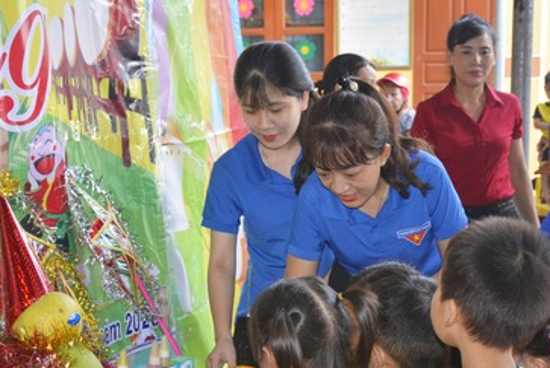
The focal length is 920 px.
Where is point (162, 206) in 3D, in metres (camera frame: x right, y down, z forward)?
(-0.34, 0.07, 2.80)

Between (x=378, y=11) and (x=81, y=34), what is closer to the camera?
(x=81, y=34)

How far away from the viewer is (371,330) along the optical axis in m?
1.70

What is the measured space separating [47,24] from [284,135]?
64 centimetres

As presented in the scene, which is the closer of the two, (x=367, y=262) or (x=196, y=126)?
(x=367, y=262)

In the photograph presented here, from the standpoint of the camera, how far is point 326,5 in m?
7.97

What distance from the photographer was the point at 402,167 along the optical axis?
6.92 feet

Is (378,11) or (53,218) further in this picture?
(378,11)

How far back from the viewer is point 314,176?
7.09 ft

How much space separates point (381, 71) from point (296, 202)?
5819mm

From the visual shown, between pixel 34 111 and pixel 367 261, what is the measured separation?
882 millimetres

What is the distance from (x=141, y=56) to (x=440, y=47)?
5.30 metres

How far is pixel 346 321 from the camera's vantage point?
1.65m

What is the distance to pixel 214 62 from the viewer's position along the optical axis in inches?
125

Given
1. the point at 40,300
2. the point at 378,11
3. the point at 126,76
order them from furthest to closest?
the point at 378,11 > the point at 126,76 > the point at 40,300

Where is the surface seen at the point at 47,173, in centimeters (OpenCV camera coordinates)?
(-56, -3, 227)

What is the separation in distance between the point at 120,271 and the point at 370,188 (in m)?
0.73

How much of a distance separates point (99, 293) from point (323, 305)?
0.92m

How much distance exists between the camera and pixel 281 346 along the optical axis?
159cm

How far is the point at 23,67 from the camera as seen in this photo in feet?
7.21

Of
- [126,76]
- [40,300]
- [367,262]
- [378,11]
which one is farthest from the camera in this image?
[378,11]

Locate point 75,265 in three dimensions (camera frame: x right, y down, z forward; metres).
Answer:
(-0.50, 0.20, 2.29)

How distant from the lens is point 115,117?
2.58 meters
